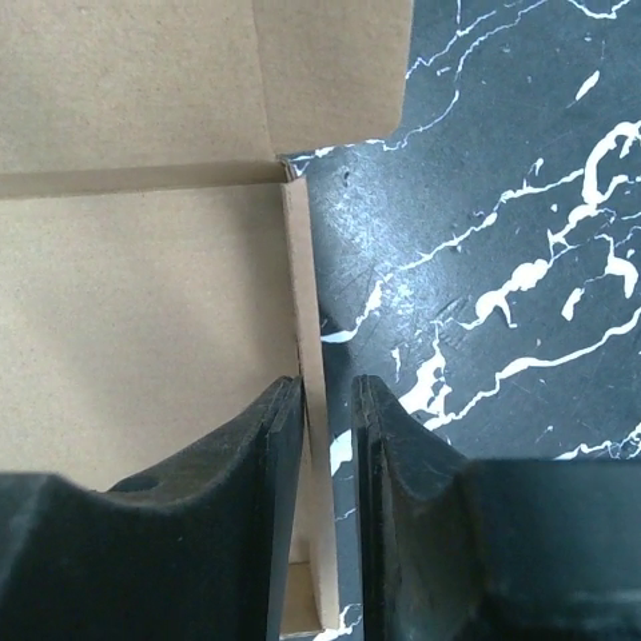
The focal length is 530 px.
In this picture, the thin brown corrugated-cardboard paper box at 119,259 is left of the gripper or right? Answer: Left.
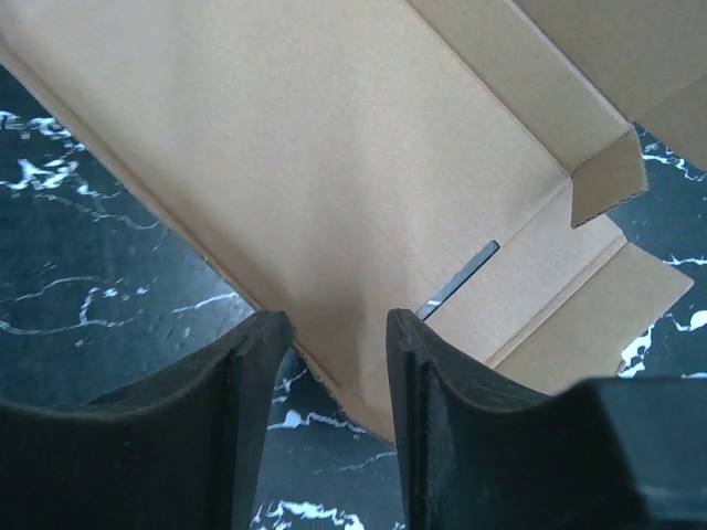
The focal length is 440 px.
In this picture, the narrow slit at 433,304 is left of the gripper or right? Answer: Right.
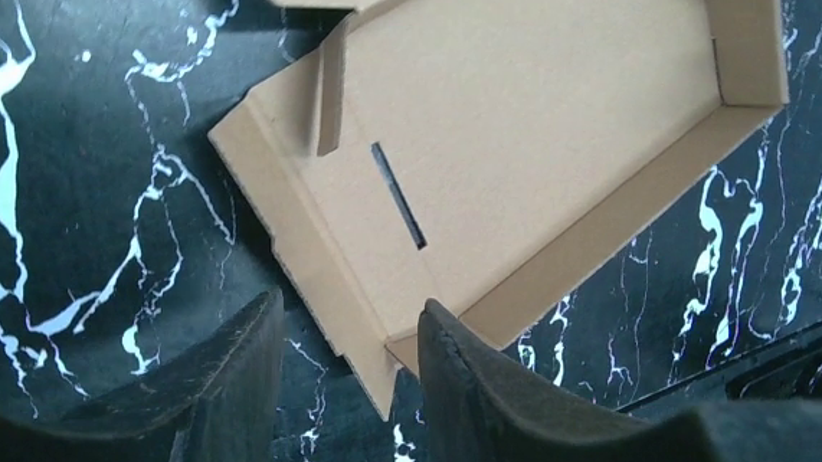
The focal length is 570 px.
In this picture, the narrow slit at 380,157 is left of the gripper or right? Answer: Right.
